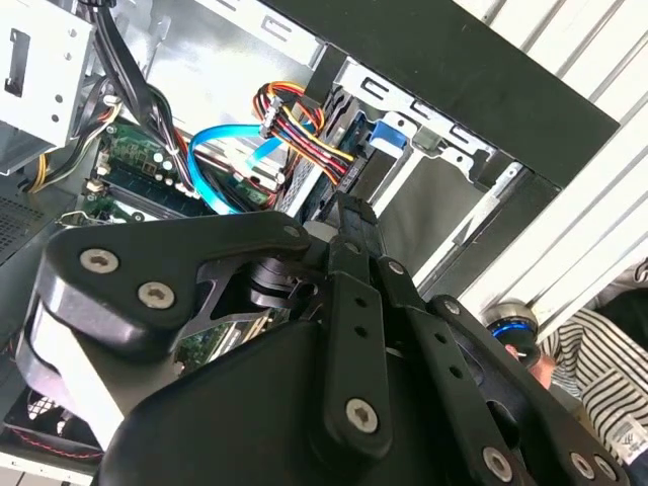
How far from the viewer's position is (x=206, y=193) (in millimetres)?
188

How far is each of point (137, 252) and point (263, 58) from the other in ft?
0.936

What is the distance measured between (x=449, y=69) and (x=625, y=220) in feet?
1.166

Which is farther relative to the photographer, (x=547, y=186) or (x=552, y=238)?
(x=552, y=238)

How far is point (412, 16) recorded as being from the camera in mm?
151

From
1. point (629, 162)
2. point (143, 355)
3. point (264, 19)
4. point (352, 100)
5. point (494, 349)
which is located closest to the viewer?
point (143, 355)

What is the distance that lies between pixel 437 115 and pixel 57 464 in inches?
15.38

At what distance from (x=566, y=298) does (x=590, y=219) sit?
10.4 cm

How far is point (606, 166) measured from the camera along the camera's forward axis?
1.222 feet

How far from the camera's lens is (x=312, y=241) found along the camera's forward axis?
0.117m

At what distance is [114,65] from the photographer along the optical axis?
20.6 centimetres

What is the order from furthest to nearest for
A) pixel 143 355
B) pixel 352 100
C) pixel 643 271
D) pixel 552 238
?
pixel 643 271 → pixel 552 238 → pixel 352 100 → pixel 143 355

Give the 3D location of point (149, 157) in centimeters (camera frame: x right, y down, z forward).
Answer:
(-14.9, -7.2, 34.5)

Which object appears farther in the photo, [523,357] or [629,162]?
[523,357]

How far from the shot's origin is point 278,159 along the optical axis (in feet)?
1.182

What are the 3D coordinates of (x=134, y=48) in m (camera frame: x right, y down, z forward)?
(-0.123, -0.126, 0.260)

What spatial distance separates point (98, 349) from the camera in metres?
0.066

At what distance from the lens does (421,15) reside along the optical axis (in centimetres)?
15.1

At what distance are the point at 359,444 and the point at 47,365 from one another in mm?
58

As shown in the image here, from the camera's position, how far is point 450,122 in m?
0.178

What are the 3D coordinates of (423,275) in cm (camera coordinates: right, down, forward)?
(5.7, 2.0, 22.7)

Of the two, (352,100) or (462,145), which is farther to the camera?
(352,100)

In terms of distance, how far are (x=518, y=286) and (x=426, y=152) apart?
315mm
